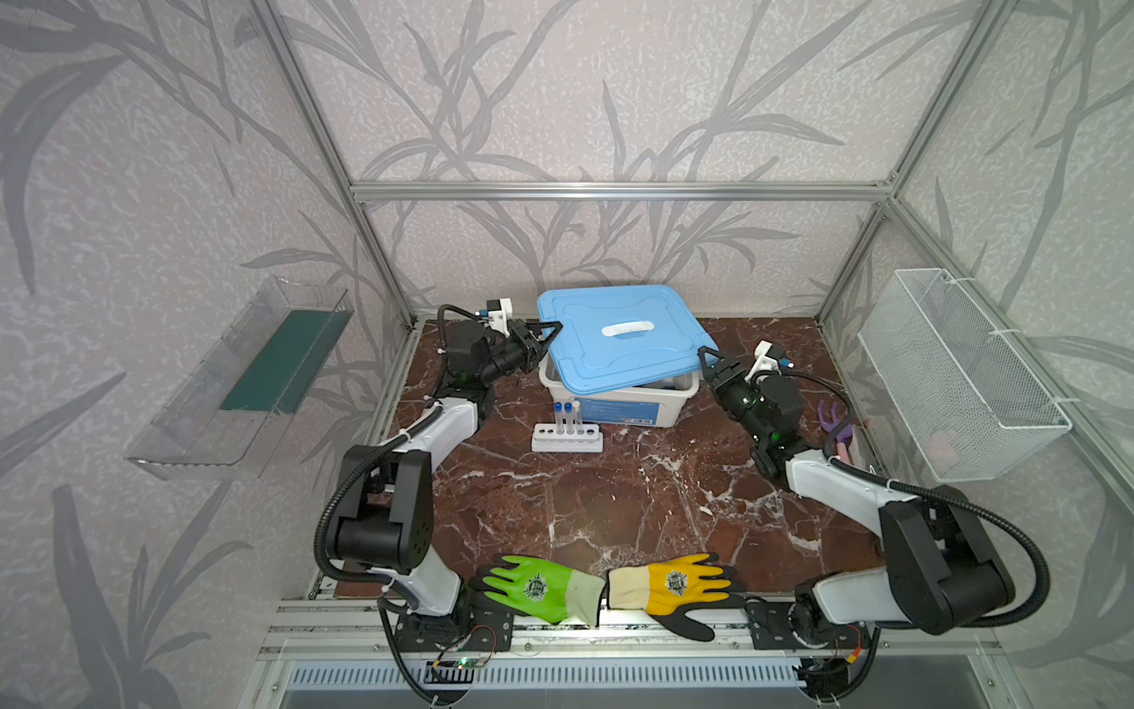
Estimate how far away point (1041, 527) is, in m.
0.67
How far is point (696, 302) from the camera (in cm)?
125.2
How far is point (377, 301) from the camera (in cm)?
114.3
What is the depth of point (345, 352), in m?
0.99
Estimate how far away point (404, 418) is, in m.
1.04
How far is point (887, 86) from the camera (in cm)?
83.3
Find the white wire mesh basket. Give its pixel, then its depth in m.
(967, 399), 0.650 m
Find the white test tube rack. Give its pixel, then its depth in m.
(548, 438), 0.967 m
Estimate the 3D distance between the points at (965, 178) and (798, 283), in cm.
44.5
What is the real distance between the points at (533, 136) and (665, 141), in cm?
27.8
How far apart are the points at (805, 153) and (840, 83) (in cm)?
13.5
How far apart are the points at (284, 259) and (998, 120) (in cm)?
129.1
